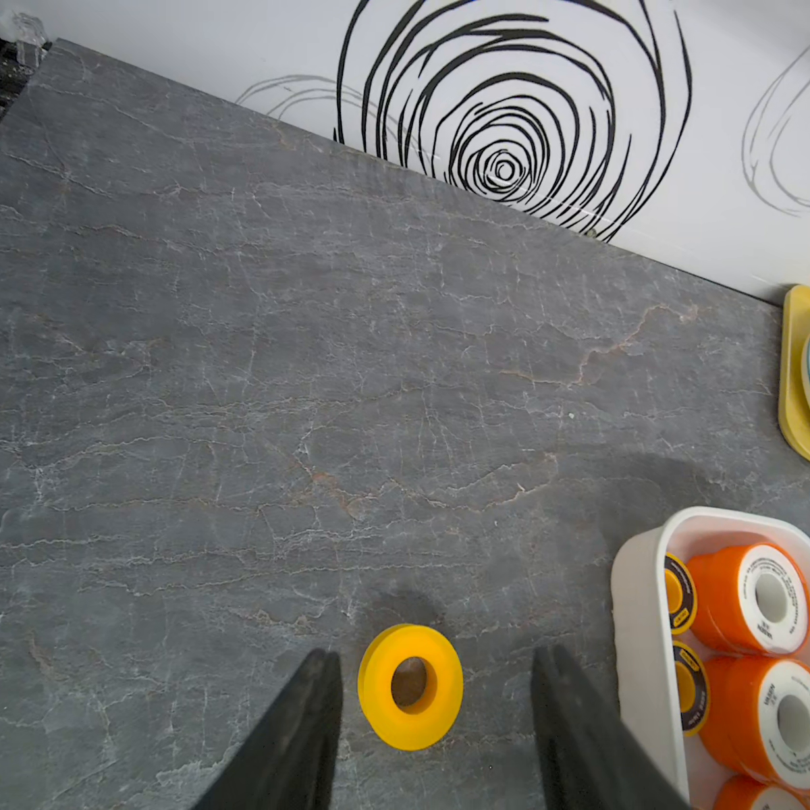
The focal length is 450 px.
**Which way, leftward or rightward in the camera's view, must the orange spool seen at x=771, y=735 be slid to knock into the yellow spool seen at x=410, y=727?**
leftward

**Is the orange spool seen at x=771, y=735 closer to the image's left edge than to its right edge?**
no

